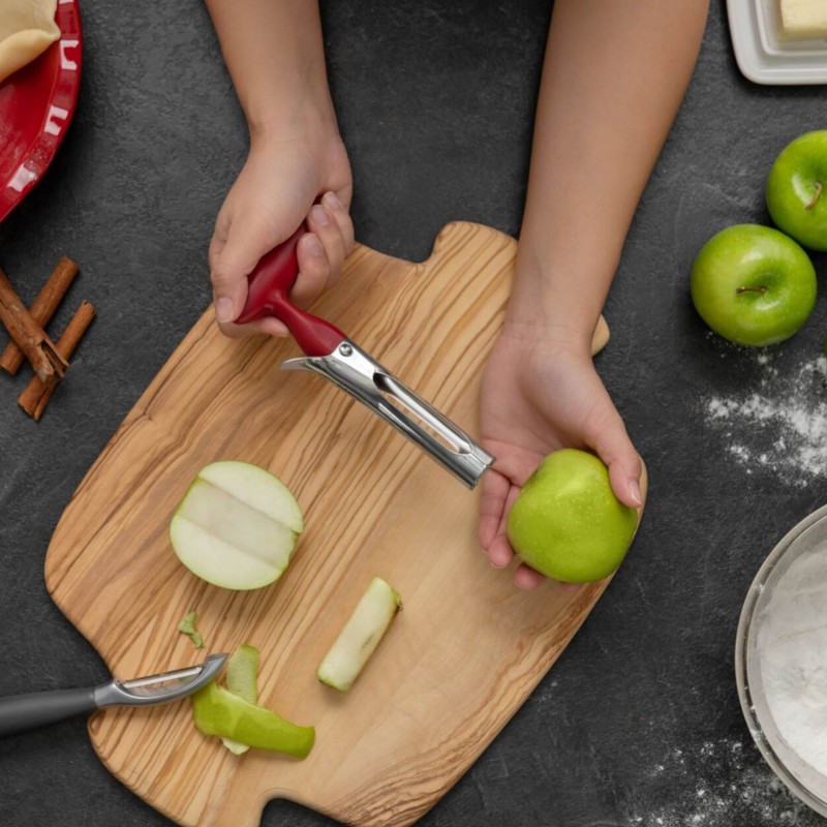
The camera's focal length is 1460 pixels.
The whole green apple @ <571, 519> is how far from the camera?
Roughly 0.777 meters.
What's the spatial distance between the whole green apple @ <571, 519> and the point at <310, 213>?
Roughly 0.229 meters.
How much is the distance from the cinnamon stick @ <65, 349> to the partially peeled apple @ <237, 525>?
Roughly 0.158 meters.
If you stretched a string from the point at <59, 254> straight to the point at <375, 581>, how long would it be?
Roughly 0.280 meters.
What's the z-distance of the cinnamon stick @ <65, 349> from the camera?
Roughly 0.886 meters.
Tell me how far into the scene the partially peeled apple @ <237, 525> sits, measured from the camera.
Roughly 0.838 meters.
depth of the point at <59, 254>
Roughly 0.895 meters.
